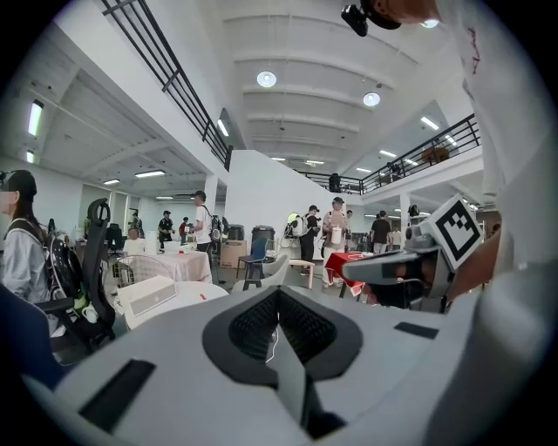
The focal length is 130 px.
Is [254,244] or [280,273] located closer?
[280,273]

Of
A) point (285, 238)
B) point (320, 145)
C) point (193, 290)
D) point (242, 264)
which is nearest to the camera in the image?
point (193, 290)

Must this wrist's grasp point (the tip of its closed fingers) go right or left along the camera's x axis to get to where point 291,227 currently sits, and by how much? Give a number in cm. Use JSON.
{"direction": "right", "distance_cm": 37.6}

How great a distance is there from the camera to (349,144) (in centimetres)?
634.3

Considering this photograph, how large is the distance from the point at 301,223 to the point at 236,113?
15.187 ft

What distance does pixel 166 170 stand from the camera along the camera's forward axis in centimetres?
307.3

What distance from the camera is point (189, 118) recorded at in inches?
76.50

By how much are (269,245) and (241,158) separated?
304.8 cm

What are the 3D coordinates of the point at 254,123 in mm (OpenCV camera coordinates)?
(-1145, -4789, 5408)

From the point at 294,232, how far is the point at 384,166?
15.259 feet

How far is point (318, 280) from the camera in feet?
8.90

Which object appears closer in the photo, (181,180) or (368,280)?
(368,280)

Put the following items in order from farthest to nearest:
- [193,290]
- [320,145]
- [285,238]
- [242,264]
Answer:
[320,145], [285,238], [242,264], [193,290]

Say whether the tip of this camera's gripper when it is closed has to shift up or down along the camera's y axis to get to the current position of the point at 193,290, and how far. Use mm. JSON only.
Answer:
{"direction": "down", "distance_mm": 321}

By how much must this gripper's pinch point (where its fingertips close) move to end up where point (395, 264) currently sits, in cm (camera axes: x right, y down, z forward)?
(13.0, -0.4, 1.0)

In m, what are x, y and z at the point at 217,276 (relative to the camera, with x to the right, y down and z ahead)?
(-1.203, 1.082, 2.381)

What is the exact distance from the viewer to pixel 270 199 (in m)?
4.05

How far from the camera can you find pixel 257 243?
8.621 ft

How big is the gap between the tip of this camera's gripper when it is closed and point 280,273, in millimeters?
996

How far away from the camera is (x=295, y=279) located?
2861 mm

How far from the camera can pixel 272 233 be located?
3.35 metres

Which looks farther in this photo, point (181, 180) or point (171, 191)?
point (171, 191)

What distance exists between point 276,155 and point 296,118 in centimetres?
275.2

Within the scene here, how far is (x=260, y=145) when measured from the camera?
22.562 feet

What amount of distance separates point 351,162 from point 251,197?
248.61 inches

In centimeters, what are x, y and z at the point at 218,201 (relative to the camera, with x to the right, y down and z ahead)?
(-280.9, -98.3, 586.3)

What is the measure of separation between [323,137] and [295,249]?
6208 mm
